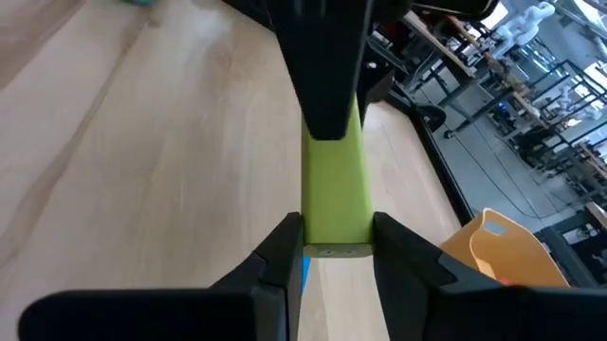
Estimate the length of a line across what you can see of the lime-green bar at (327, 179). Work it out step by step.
Physical size ≈ 2.4 cm
Opposite edges: (302, 181), (367, 177)
Size in the image = √((367 - 302)² + (181 - 177)²) = 65 px
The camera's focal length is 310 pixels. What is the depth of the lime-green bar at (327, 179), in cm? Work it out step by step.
Depth = focal length · physical size / size in the image = 310 · 2.4 / 65 = 11.4 cm
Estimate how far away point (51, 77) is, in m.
0.21
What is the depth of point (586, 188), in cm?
321.1
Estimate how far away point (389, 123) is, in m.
0.56
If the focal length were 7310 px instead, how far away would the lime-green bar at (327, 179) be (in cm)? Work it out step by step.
Depth = focal length · physical size / size in the image = 7310 · 2.4 / 65 = 269.9 cm
